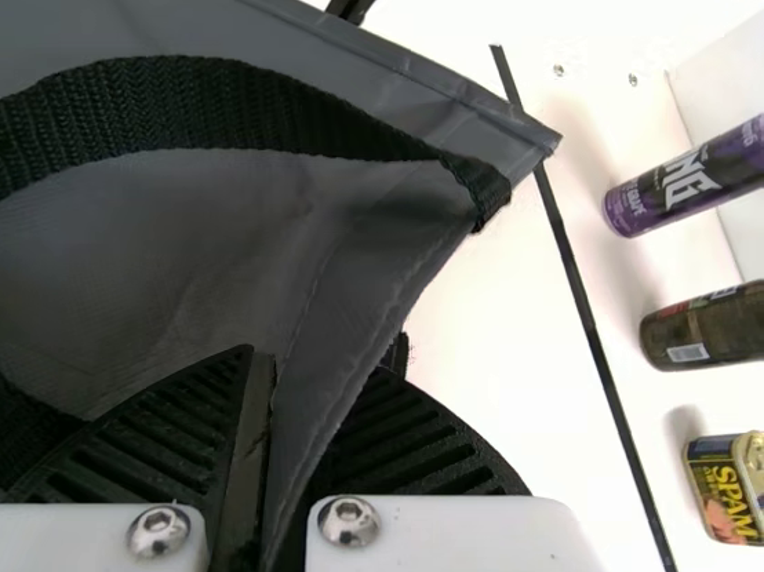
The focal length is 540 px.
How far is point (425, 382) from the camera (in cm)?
39.7
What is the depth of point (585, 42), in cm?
57.3
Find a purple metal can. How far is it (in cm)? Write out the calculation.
Location: (684, 177)
Endpoints: (679, 156), (706, 210)
Apparent size = sqrt((706 - 679)^2 + (210 - 156)^2) = 60 px
True size: about 5.5 cm
Distance from the camera = focal length * true size / apparent size = 540 * 5.5 / 60 = 49.5 cm
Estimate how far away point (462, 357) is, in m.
0.416
